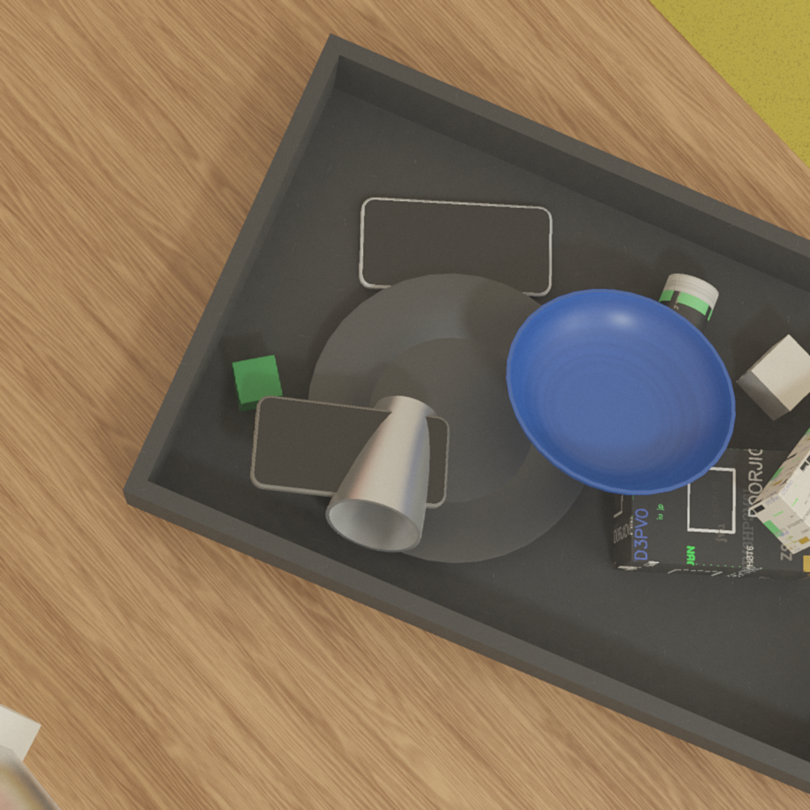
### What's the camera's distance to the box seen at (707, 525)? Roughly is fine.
~1.4 metres

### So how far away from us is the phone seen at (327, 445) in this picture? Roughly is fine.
~1.4 metres

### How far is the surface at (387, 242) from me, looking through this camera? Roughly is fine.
~1.5 metres

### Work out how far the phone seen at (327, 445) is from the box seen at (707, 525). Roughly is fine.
~0.3 metres

